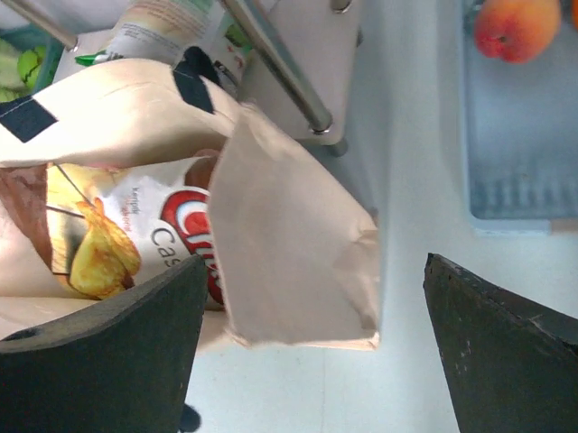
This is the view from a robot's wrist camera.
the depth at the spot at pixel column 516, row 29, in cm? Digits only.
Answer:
37.1
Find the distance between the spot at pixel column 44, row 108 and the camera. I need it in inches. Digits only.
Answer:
13.4
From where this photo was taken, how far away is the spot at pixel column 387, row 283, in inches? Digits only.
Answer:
16.3
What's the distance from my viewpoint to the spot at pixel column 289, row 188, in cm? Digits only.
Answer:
27.6
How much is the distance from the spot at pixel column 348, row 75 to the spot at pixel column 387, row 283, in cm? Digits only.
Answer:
23.6
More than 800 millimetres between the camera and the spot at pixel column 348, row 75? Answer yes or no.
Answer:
No
